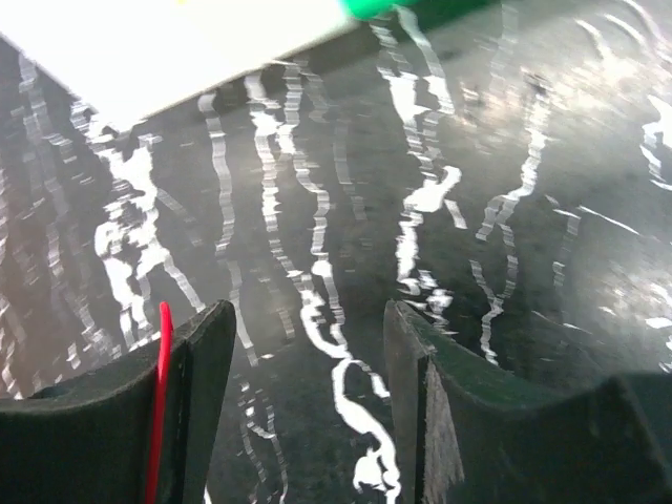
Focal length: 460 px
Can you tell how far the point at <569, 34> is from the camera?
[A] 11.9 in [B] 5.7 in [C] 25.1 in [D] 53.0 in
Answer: [B] 5.7 in
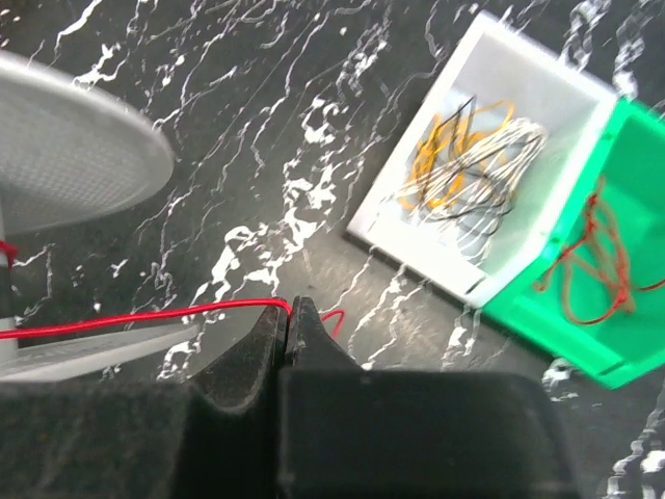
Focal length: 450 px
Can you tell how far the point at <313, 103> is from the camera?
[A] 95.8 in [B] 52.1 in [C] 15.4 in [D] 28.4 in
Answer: [C] 15.4 in
